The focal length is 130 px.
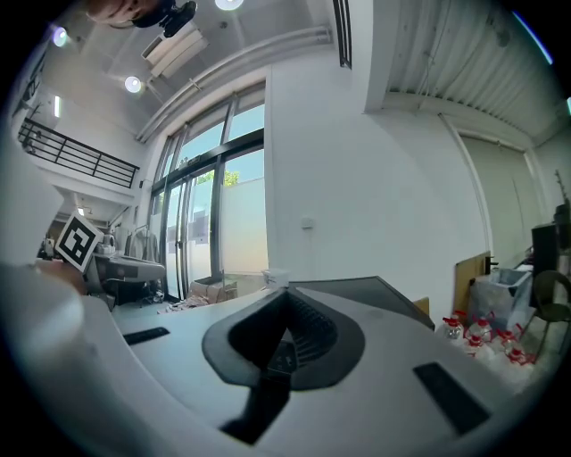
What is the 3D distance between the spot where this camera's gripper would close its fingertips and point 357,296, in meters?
0.473

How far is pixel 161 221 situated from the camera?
96.28 inches

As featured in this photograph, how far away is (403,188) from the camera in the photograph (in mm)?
966

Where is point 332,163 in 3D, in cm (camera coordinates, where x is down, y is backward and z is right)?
(-56.5, -118.0, 42.2)

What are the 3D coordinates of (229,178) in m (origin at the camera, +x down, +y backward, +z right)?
(-0.714, -2.006, -0.927)

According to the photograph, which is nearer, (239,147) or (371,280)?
(371,280)

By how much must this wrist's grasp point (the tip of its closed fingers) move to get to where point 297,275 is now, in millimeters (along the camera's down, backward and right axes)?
(403, -1029, 94)

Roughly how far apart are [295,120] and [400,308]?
6.051 feet

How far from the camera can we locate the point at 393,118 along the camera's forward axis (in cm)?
105.0

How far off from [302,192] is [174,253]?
8.919 feet

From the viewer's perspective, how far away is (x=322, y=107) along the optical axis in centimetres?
129.7

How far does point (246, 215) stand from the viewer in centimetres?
178.3

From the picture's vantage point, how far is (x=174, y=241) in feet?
7.325

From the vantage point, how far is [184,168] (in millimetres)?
2348

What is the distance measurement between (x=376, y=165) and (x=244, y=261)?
6.019ft

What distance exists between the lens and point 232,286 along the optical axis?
1.257 meters

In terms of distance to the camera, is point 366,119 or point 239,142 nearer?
point 366,119

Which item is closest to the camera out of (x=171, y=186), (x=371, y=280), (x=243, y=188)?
(x=371, y=280)

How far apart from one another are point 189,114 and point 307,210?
15.328 feet

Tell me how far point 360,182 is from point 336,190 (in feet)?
0.762

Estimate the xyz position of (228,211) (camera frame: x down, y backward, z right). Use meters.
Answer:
(-0.170, -1.894, -0.869)

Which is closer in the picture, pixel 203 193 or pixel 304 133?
pixel 304 133

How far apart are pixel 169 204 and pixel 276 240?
2.971m

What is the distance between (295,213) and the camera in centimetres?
121.6

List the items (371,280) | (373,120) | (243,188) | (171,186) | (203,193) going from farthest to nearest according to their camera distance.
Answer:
(171,186) → (203,193) → (243,188) → (373,120) → (371,280)

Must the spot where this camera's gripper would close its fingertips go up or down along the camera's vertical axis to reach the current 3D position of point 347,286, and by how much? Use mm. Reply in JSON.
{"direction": "down", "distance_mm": 242}

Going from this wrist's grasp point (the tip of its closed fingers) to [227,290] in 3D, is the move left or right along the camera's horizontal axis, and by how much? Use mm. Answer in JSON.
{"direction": "left", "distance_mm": 566}
